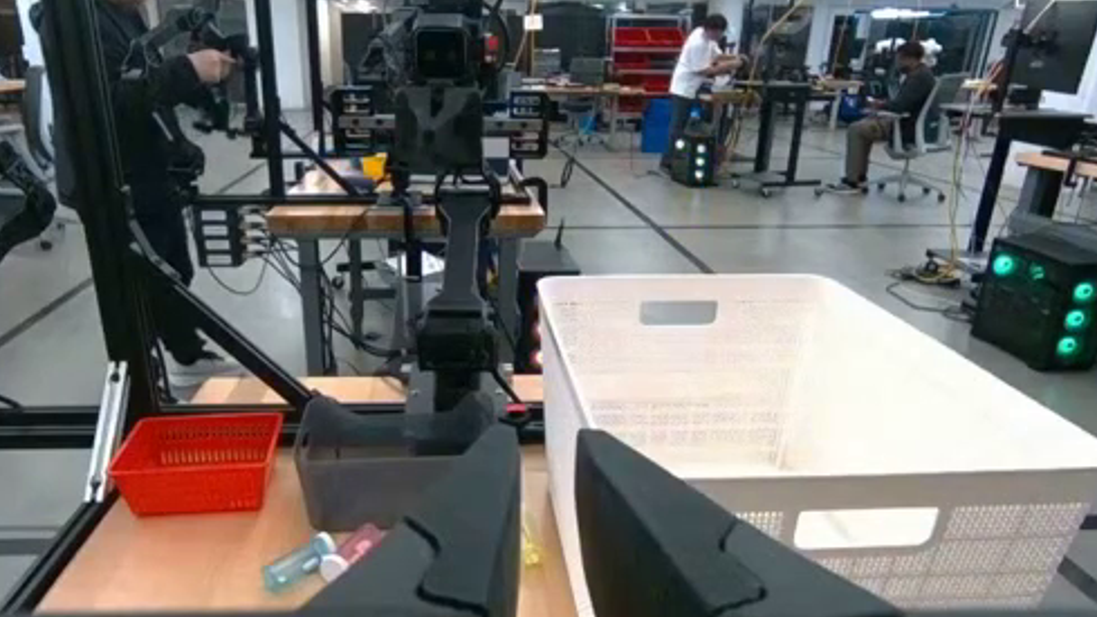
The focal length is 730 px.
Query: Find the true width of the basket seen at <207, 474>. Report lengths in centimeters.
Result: 15.4 centimeters
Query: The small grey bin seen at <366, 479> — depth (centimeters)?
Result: 65.5 centimeters
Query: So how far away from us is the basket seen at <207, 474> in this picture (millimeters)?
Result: 681 millimeters
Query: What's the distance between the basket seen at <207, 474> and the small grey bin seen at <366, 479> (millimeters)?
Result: 156 millimeters
